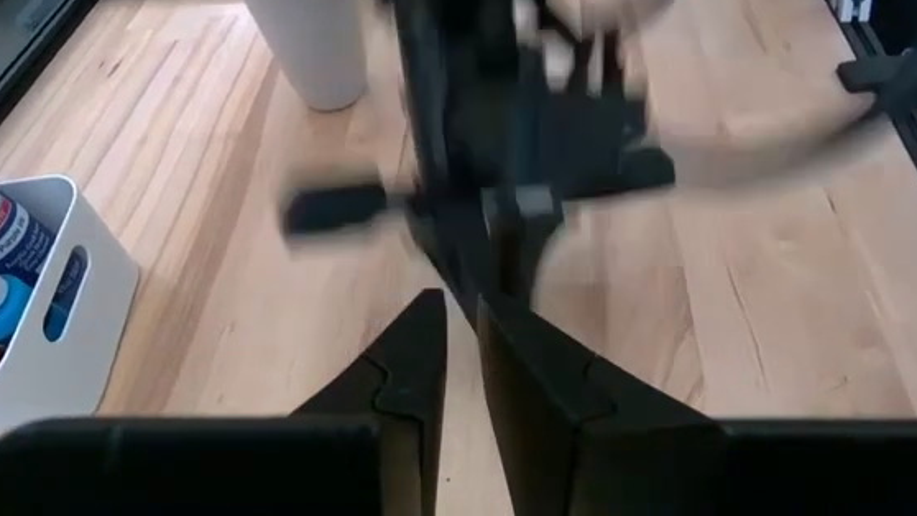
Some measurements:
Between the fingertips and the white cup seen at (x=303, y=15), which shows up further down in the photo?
The fingertips are further down in the photo.

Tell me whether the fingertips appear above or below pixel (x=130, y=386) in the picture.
In the picture, the fingertips are above pixel (x=130, y=386).

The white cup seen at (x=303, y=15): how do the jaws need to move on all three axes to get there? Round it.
0.09 m left, 0.07 m up and 0.30 m forward in the gripper frame.

